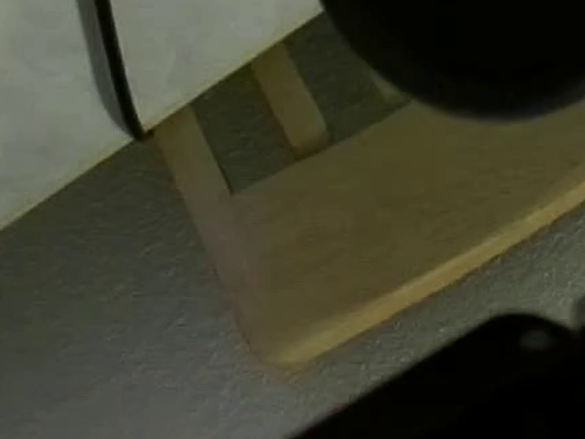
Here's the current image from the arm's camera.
### Give me the range from the camera to the point at (34, 337). Measure in centimetres. Tell me briefly.
Roughly 66.8 cm from the viewpoint.

### Where along the depth axis is the point at (573, 74), counting from the camera in centimetres? Tell me briefly.
18.0 cm from the camera.

### how far away is the point at (496, 268) from the camera in this shot
Measure in centimetres. Tell me briefly.
I'd estimate 57.2 cm.

### Estimate depth: the point at (124, 215). Measure in centimetres. Tell me briefly.
About 66.5 cm from the camera.

